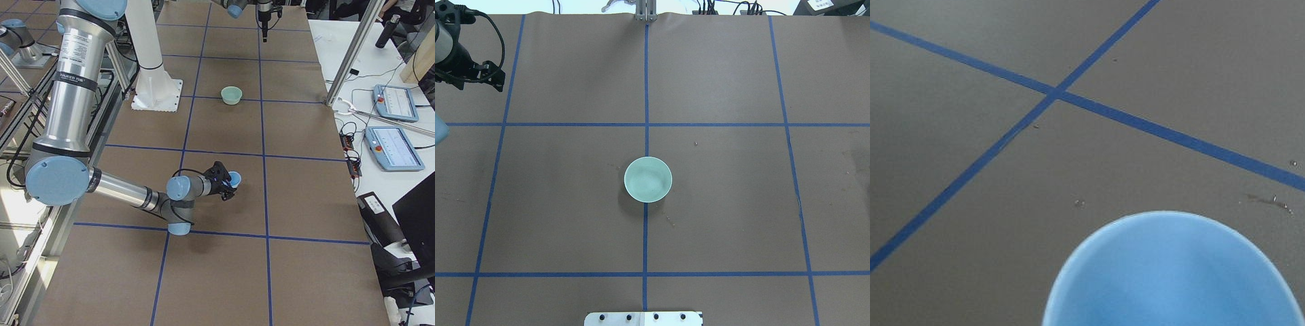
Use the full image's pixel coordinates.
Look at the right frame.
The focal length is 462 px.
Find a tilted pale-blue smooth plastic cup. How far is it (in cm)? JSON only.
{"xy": [1177, 292], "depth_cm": 18.3}
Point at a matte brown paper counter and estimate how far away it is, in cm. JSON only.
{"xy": [1257, 12], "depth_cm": 42.6}
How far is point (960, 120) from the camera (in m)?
0.374
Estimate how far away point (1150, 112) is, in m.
0.350
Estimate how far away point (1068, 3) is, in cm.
48.6
